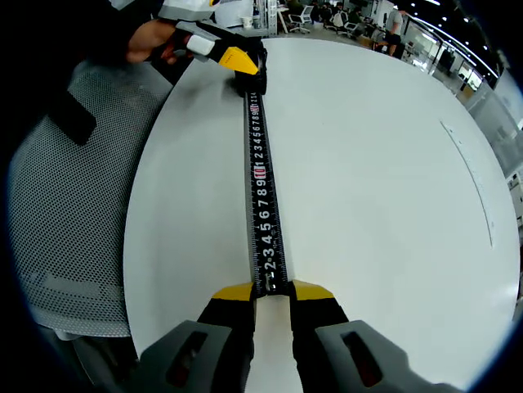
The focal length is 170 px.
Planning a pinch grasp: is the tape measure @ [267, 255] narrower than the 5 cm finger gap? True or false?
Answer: true
